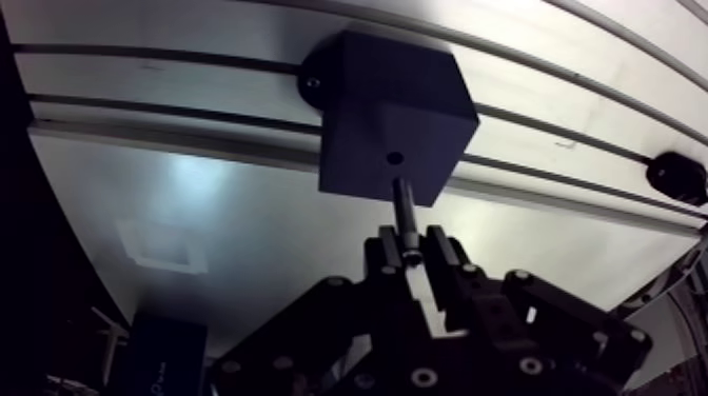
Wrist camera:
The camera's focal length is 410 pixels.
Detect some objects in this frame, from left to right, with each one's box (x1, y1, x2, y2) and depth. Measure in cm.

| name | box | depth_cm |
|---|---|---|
| dark blue box | [119, 314, 208, 396] | 52.2 |
| black plastic part | [298, 32, 479, 206] | 19.8 |
| black plastic part | [646, 152, 708, 206] | 29.6 |

